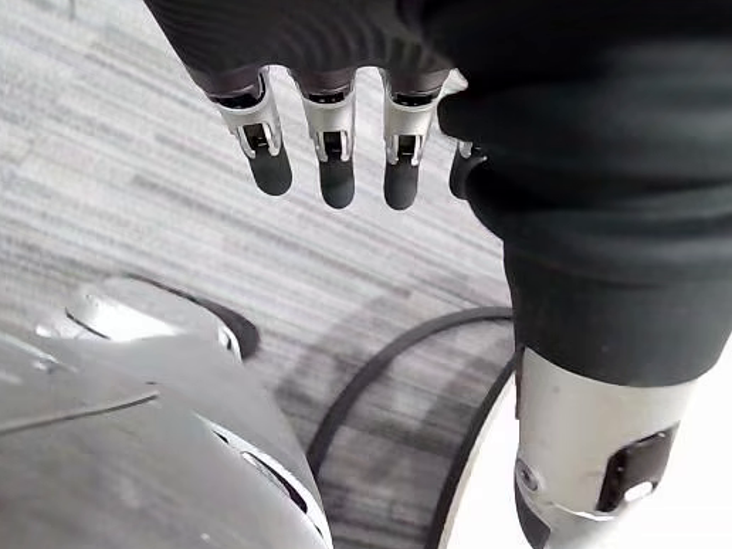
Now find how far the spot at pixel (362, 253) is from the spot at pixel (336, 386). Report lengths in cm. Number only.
19.9
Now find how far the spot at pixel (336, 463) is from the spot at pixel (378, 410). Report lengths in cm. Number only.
8.8
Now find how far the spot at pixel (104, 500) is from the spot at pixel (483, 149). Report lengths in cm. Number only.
12.5
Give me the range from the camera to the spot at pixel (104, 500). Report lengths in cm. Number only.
11.1
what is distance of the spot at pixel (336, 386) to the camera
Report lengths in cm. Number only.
58.0
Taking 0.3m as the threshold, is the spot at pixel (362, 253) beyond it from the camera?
yep
